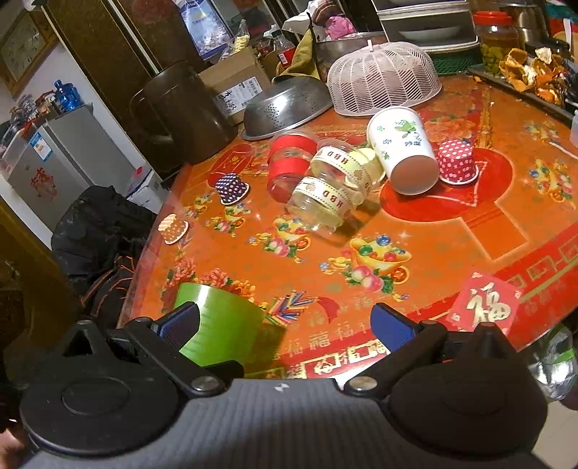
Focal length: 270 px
Query: Depth ordering question: pixel (150, 155) in front of pixel (324, 301) relative to the camera?
Result: No.
Query: Pixel (280, 170) closer than pixel (314, 100)?
Result: Yes.
Query: Tell me how far into the scene pixel (232, 310) sits, measured from the camera. Answer in centimeters.
Result: That's 18.0cm.
Query: Is it more than 20cm from the camera to pixel (254, 256)?
Result: Yes.
